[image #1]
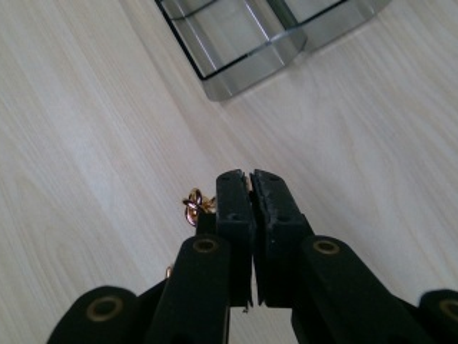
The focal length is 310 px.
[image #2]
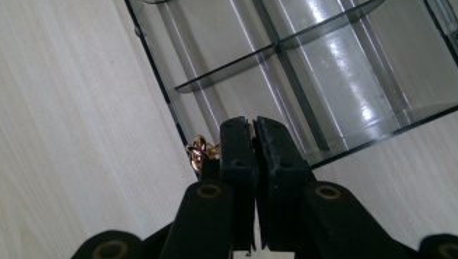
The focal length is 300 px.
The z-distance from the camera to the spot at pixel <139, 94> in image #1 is 7.6 inches.
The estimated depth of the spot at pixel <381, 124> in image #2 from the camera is 6.9 inches.
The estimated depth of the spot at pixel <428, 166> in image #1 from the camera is 7.3 inches.
